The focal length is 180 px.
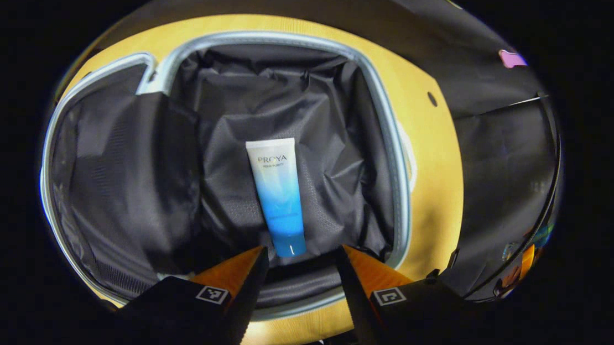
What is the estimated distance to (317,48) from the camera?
0.164 m

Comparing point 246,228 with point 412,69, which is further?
point 412,69

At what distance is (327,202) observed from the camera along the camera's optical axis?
0.215 m

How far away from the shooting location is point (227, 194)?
0.166 m

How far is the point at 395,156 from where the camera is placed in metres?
0.176

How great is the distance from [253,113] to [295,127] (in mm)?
51

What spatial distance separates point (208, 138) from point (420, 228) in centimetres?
43.2

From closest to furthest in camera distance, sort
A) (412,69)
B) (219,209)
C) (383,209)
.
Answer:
(219,209) → (383,209) → (412,69)

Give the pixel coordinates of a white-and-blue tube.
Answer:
[277, 193]

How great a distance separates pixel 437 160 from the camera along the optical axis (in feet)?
1.178

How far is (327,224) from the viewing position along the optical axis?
0.697 feet

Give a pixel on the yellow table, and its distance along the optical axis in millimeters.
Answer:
(436, 196), 348 millimeters

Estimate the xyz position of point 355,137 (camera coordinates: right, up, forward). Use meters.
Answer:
(0.064, 0.051, 0.219)

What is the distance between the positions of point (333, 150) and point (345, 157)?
19mm

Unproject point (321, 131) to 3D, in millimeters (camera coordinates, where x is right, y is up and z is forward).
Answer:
(18, 57, 212)

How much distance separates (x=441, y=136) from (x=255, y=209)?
505 millimetres

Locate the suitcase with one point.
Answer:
[392,157]

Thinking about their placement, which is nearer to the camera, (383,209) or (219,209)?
(219,209)

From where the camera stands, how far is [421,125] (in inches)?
13.27

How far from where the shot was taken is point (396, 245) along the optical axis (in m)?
0.179
